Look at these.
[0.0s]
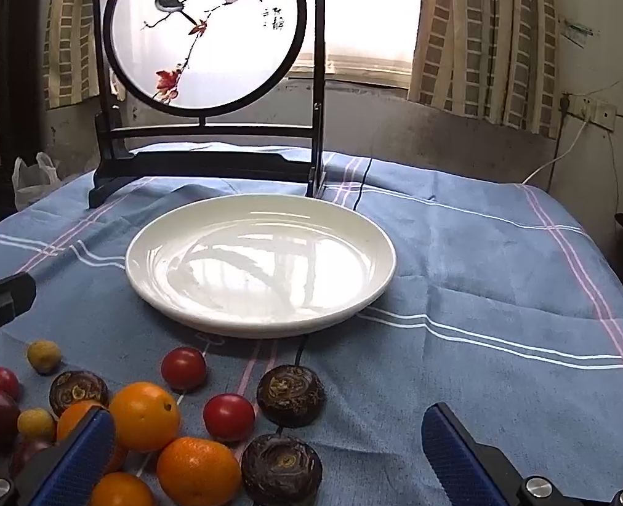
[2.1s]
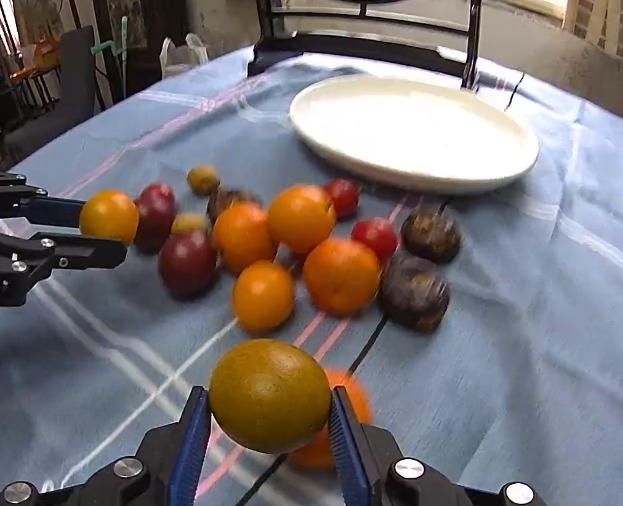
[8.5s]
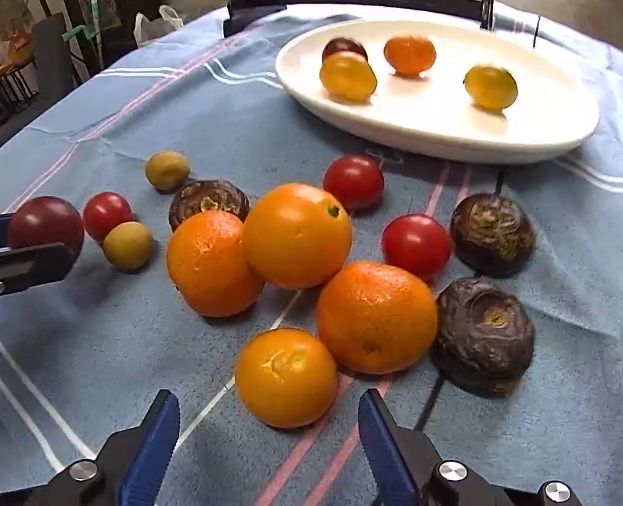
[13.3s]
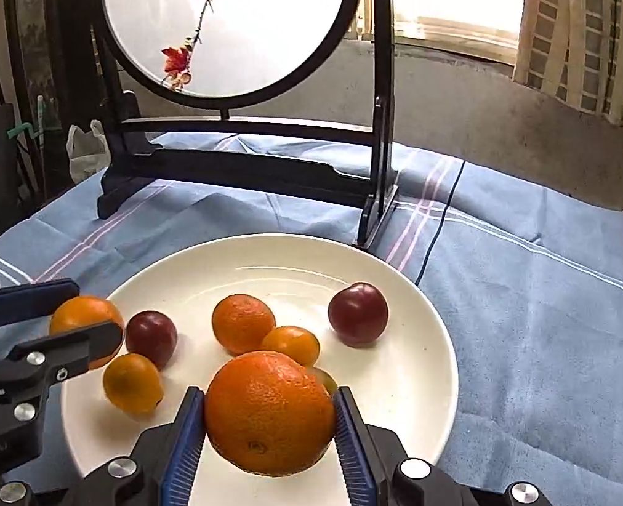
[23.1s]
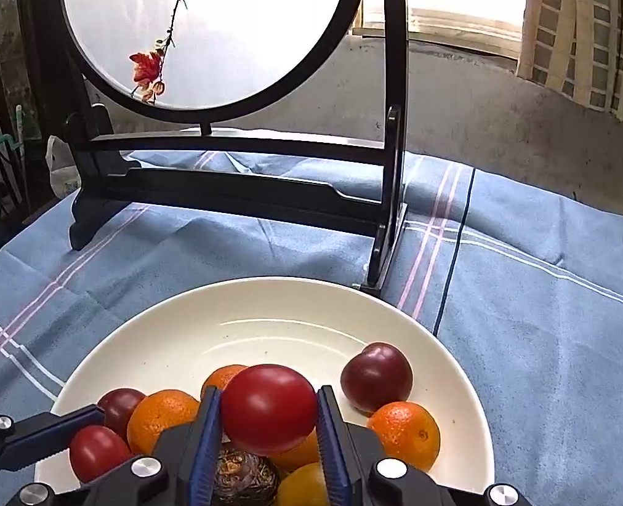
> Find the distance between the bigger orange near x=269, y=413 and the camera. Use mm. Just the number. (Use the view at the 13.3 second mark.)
100
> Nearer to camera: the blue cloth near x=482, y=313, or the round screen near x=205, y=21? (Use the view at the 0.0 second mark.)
blue cloth
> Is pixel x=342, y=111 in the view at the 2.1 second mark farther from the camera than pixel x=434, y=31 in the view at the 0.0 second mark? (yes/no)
No.
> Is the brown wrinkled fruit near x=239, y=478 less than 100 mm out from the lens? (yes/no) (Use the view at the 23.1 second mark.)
No.
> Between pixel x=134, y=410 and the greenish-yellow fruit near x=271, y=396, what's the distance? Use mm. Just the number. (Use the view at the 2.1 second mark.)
117
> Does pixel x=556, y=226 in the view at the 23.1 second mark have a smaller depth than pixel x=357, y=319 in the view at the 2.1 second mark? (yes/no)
No.
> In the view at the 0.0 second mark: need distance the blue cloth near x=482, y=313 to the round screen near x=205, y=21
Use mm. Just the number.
502
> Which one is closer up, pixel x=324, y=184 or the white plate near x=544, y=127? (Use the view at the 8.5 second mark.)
pixel x=324, y=184
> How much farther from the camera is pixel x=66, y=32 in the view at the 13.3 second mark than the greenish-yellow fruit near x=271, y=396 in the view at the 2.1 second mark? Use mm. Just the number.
963
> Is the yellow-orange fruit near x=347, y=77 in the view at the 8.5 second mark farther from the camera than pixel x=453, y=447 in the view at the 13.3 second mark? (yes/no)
Yes.
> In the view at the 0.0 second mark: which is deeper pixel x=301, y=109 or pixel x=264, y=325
pixel x=301, y=109
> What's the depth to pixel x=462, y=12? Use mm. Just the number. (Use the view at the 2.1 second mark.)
948
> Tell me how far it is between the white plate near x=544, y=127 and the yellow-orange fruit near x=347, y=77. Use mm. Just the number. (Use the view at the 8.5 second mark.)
149
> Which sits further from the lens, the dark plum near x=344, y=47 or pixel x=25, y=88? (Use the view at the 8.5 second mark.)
pixel x=25, y=88
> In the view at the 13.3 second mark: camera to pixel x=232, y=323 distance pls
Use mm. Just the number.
241
